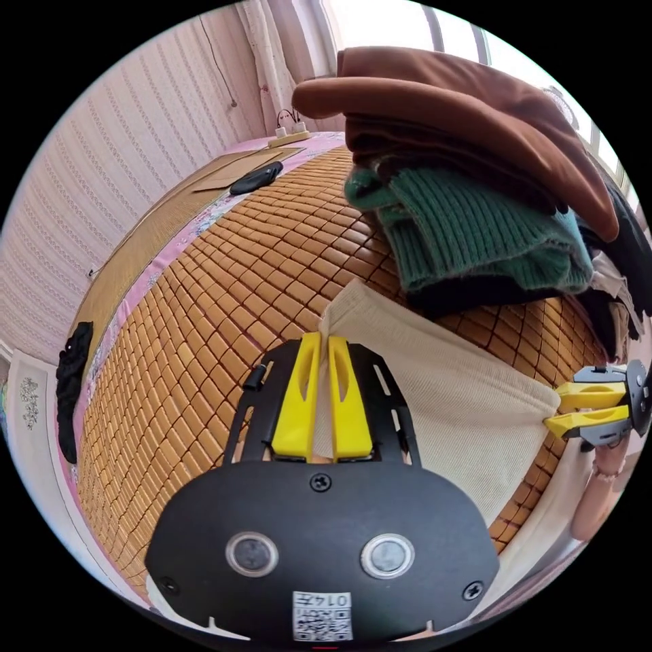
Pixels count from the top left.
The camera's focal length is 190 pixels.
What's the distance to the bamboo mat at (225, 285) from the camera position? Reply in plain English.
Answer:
I'd estimate 11.7 inches.
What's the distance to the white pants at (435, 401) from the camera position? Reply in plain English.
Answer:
I'd estimate 6.4 inches.
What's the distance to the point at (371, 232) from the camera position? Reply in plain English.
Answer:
I'd estimate 11.1 inches.
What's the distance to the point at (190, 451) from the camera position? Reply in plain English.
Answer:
I'd estimate 7.7 inches.
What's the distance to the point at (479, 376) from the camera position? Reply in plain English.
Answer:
I'd estimate 6.3 inches.
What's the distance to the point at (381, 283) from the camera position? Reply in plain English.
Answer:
I'd estimate 9.5 inches.
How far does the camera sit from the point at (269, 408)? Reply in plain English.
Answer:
Estimated at 2.9 inches.
